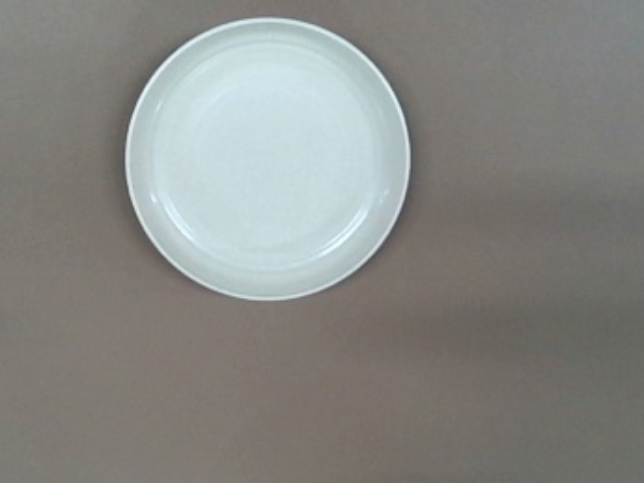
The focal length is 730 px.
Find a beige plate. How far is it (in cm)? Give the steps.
Position in the image: (267, 157)
Opposite edges: (124, 159), (409, 159)
Size in the image = 409 − 124 = 285 px
Real size ≈ 19.9 cm
Depth = focal length × real size / size in the image = 730 × 19.9 / 285 = 51.0 cm
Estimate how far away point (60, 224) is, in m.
0.542
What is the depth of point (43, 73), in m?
0.509
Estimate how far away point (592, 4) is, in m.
0.496
